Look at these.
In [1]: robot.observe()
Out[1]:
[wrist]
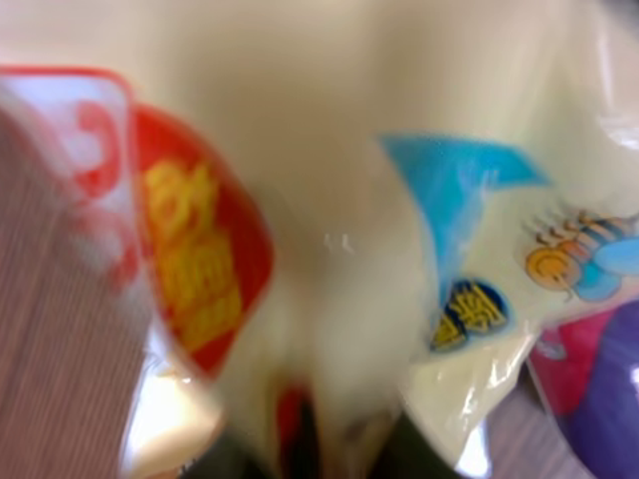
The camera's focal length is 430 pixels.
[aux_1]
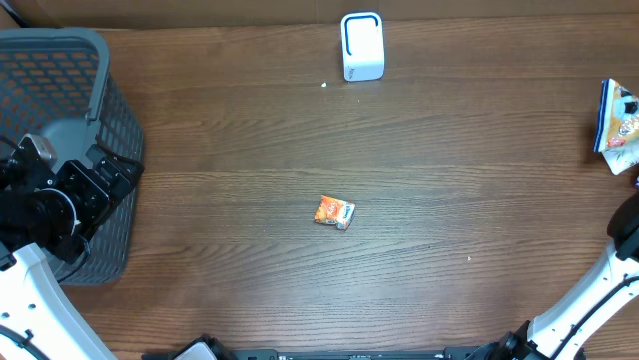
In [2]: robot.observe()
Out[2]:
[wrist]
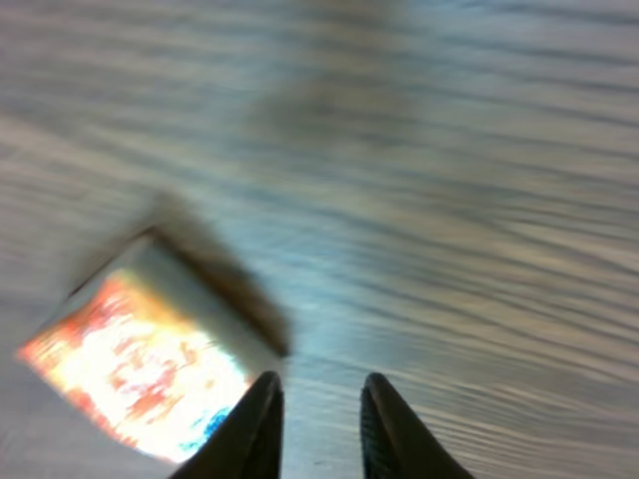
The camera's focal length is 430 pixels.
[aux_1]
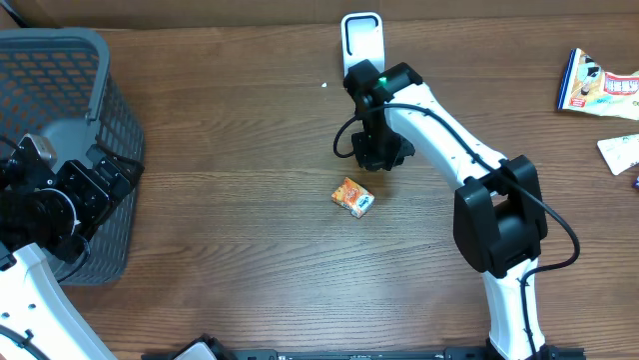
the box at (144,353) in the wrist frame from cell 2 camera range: 13.8 cm.
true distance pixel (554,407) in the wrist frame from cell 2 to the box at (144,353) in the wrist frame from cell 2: 16.0 cm.
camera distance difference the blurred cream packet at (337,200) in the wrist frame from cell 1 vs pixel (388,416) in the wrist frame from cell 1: 13.0 cm.
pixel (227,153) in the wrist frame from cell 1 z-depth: 21.3 cm.
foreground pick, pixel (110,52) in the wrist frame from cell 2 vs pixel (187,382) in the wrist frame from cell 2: Pixel (110,52) in the wrist frame from cell 2.
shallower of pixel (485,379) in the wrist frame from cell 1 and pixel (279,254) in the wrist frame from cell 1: Pixel (485,379) in the wrist frame from cell 1.
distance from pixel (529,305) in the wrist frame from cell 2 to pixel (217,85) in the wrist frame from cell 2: 12.7 cm.
